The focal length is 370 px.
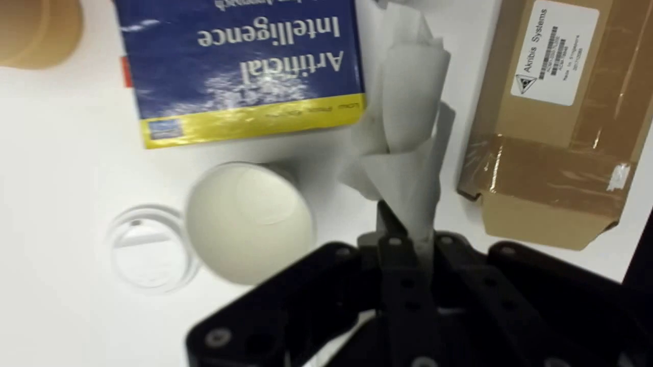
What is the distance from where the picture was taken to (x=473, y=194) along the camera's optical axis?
0.34 metres

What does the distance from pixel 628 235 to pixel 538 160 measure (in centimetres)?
16.7

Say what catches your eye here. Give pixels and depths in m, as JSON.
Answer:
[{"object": "paper towel", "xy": [410, 102], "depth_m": 0.146}]

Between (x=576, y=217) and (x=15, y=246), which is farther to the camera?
(x=15, y=246)

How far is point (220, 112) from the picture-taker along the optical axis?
0.987 feet

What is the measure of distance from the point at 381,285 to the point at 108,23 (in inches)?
13.55

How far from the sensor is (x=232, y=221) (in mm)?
262

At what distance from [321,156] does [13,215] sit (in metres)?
0.29

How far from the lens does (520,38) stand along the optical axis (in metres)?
0.30

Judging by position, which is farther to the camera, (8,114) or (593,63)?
(8,114)

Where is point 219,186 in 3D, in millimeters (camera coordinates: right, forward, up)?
(-74, 251, -2)

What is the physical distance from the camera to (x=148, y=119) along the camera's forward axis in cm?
29.5

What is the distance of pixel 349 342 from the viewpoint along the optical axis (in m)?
0.09

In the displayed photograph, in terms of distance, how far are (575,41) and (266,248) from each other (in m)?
0.29

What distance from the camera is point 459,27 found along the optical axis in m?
0.34

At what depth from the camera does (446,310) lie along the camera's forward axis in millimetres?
98

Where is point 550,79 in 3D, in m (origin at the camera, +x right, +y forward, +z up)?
(0.182, 0.308, 0.087)

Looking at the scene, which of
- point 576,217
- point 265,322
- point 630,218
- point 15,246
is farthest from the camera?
point 630,218
